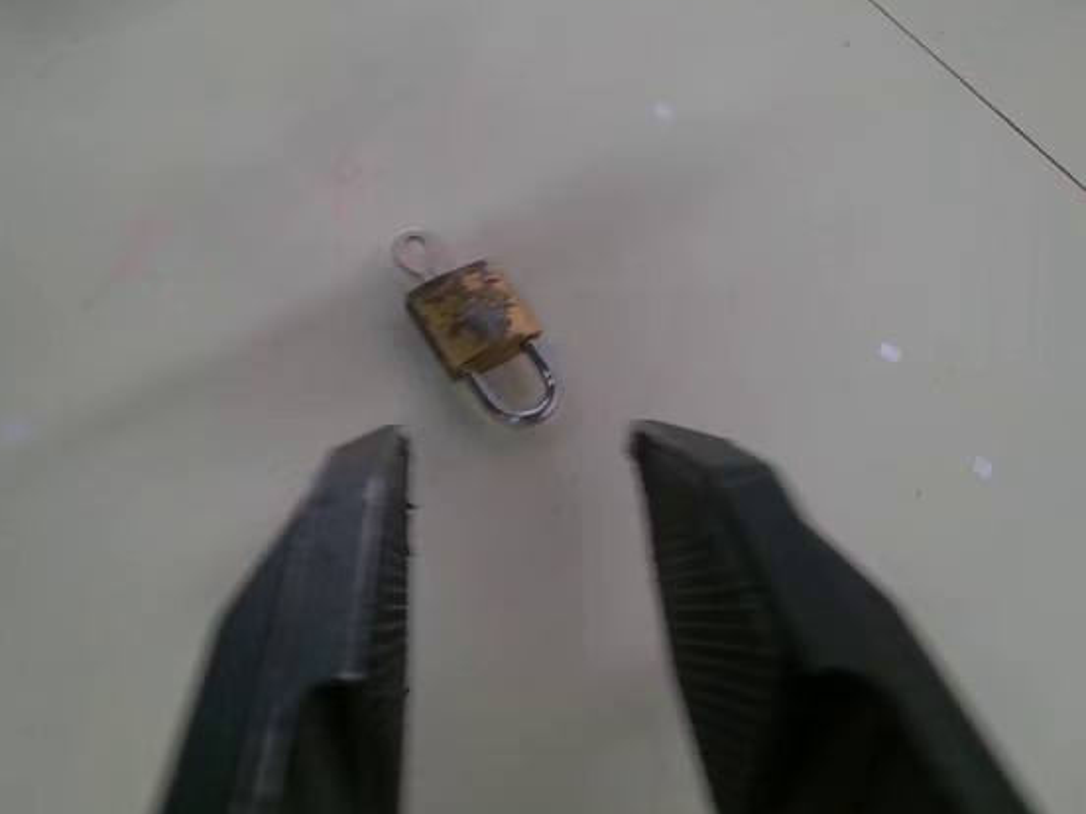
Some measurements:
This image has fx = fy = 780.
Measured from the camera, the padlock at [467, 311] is 16 cm away.
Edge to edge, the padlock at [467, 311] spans 2 cm.
